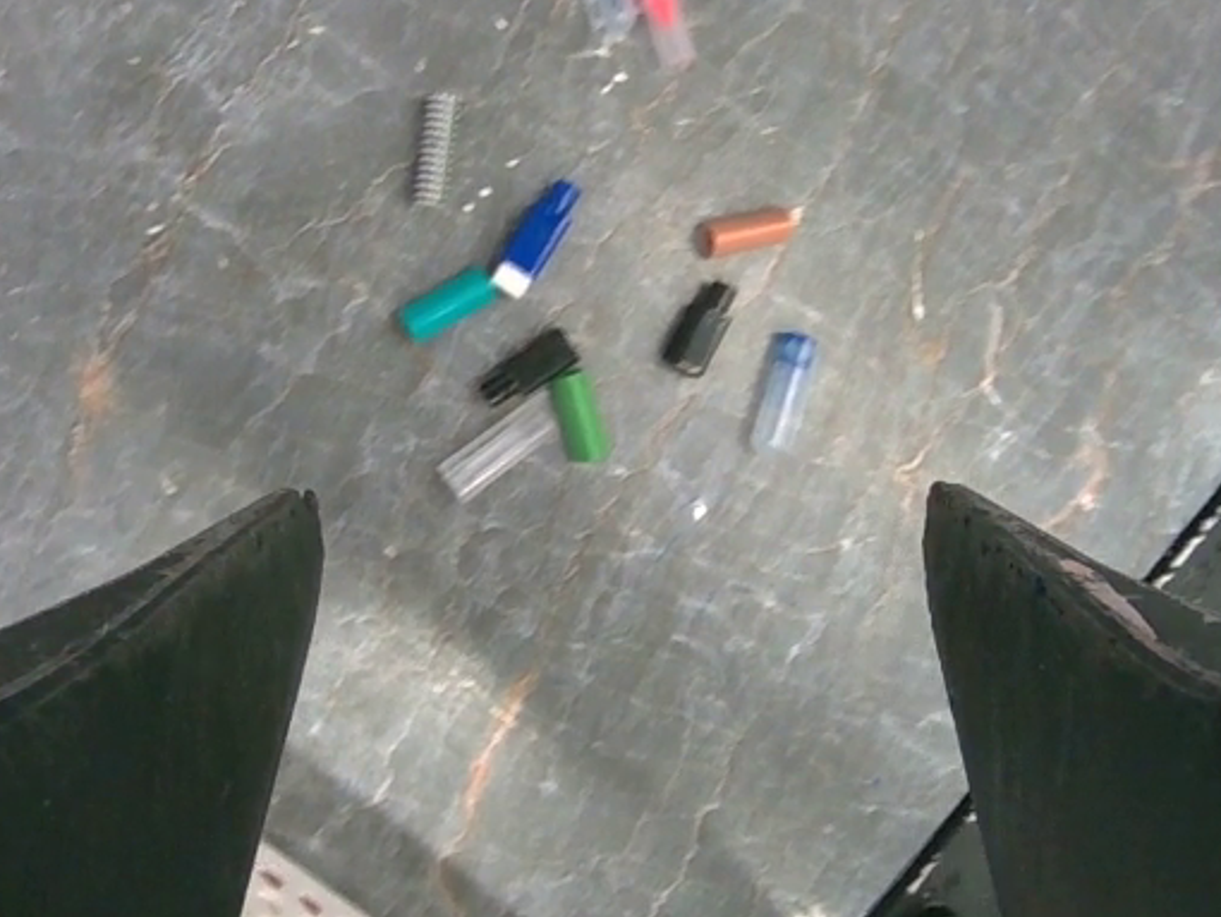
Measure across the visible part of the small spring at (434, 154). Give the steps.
True size: about 3.6 cm
Edge pixels: (426, 205), (444, 94)
Size in the image = sqrt((444 - 426)^2 + (205 - 94)^2) = 112 px
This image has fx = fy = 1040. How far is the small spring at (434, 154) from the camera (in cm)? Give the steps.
Distance = focal length * true size / size in the image = 1040 * 3.6 / 112 = 33.4 cm
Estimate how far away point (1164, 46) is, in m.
0.406
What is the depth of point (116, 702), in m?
0.089
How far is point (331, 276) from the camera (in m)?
0.331
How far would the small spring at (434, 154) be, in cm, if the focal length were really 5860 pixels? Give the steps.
Distance = focal length * true size / size in the image = 5860 * 3.6 / 112 = 188.4 cm
